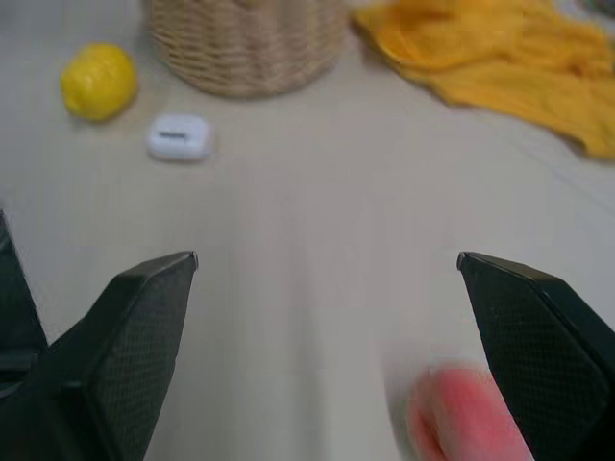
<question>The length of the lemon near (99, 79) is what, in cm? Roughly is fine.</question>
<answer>7 cm</answer>
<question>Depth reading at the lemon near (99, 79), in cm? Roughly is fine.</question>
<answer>30 cm</answer>
